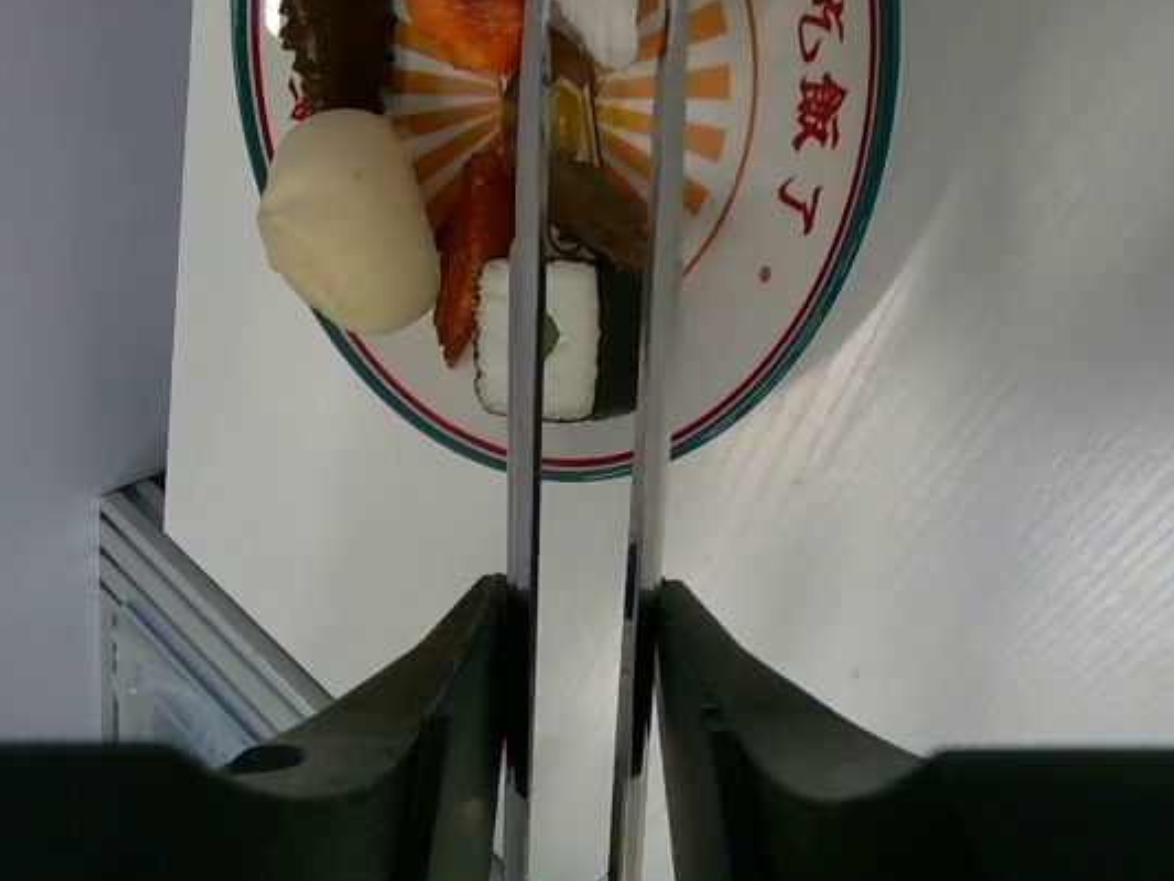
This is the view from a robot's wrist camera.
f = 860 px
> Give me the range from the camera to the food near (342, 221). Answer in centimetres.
21.2 centimetres
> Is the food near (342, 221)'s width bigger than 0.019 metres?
yes
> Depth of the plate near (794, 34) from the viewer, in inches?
7.1 inches
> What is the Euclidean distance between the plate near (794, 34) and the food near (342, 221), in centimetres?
11.4 centimetres
